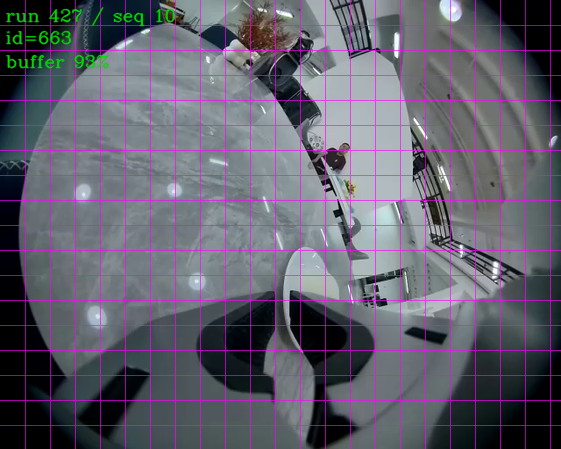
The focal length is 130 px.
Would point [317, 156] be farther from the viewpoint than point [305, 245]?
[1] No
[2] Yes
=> 2
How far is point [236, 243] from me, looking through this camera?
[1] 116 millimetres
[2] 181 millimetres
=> 1
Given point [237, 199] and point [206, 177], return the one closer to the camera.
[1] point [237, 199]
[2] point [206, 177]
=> 2
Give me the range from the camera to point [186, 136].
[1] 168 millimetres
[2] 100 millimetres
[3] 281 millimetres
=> 2
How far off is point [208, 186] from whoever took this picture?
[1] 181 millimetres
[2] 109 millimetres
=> 2
